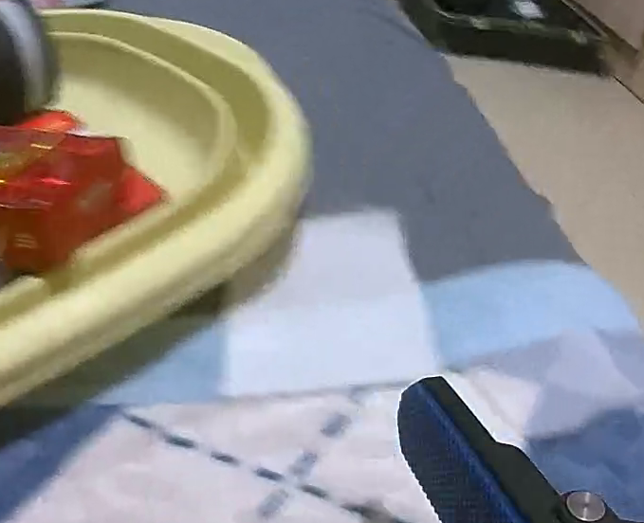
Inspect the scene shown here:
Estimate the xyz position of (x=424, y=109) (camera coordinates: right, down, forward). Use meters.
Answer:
(0.058, -0.079, 0.313)

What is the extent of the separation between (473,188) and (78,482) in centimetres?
20.0

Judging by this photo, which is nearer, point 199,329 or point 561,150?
point 199,329

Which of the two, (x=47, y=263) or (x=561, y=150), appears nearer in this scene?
(x=47, y=263)

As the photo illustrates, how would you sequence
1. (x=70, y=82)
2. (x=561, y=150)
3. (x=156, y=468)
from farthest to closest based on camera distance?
(x=561, y=150) > (x=70, y=82) > (x=156, y=468)

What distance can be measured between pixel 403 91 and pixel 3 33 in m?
0.214

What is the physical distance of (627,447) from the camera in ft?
0.554

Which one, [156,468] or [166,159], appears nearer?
[156,468]

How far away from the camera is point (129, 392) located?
169 millimetres

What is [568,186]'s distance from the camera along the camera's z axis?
1.210m

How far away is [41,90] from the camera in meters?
0.238

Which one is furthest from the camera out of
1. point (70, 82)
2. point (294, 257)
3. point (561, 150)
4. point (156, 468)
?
point (561, 150)

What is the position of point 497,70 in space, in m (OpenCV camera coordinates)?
(0.517, -0.510, 1.574)

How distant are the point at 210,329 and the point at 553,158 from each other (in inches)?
49.45

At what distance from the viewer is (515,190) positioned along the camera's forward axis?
0.265 m

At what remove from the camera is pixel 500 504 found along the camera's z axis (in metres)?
0.085

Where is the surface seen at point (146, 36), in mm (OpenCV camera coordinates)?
(-83, -111, 270)

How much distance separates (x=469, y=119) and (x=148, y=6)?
241mm

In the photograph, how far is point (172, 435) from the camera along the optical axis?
0.161 meters

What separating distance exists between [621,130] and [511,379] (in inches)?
59.85

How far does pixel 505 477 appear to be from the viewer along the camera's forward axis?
0.089 metres

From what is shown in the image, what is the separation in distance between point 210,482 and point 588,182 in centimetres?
127.3

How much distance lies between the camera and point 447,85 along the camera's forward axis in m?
0.344
